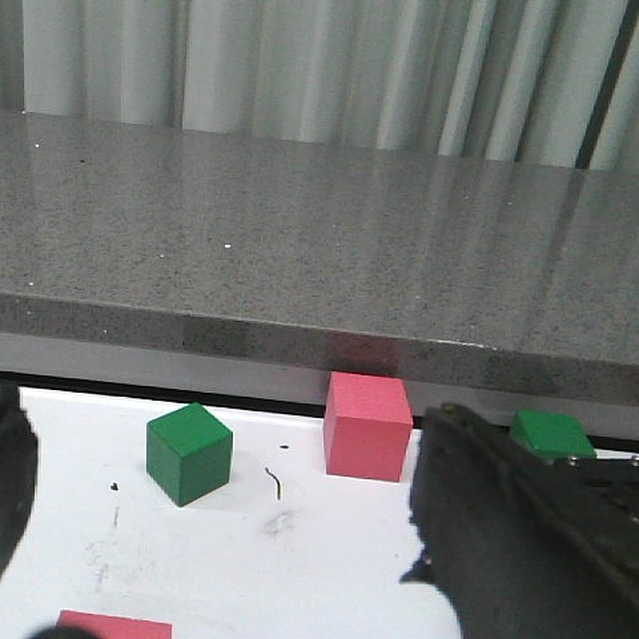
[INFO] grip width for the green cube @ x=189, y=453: 3 inches
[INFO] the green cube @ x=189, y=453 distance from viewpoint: 19 inches
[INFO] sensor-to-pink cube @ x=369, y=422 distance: 20 inches
